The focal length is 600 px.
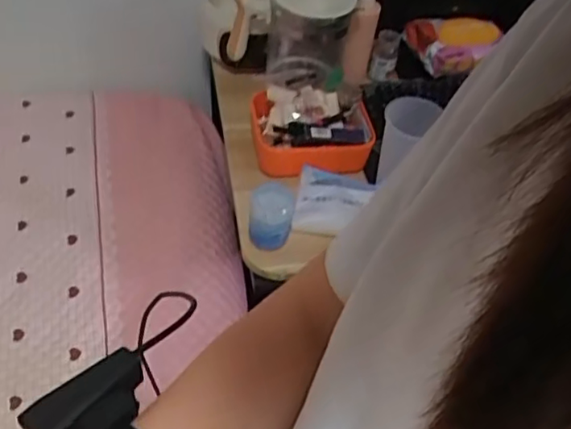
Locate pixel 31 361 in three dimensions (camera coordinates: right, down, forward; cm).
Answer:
(-37.2, 21.5, 88.3)

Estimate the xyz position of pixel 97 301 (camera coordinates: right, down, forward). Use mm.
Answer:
(-291, 136, 938)

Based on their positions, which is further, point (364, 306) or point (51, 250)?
point (51, 250)

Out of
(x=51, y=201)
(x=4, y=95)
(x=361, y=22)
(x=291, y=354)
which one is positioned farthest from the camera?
(x=4, y=95)

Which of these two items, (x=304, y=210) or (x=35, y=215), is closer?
(x=304, y=210)

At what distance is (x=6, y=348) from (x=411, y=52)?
0.85m

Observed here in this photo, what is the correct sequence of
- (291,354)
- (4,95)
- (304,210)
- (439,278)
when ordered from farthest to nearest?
(4,95) > (304,210) > (291,354) > (439,278)

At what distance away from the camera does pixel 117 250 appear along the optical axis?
0.99 metres

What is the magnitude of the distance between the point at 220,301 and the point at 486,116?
2.404ft

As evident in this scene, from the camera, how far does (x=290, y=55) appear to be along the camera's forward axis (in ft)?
3.51

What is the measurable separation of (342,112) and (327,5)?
16.0cm

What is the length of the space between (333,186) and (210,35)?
0.48m

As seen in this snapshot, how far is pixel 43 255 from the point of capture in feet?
3.30

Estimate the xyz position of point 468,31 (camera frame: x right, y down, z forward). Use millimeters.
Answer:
(322, -321, 1063)

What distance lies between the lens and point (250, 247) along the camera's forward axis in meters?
0.84

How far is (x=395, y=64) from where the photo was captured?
107.8 centimetres

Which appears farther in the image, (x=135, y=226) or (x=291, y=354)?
(x=135, y=226)

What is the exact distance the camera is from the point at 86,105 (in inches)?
46.87

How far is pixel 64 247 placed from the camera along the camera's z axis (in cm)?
100.5

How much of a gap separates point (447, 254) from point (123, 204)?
2.852ft

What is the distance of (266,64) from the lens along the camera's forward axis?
1.06 metres

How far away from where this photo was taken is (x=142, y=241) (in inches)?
39.98
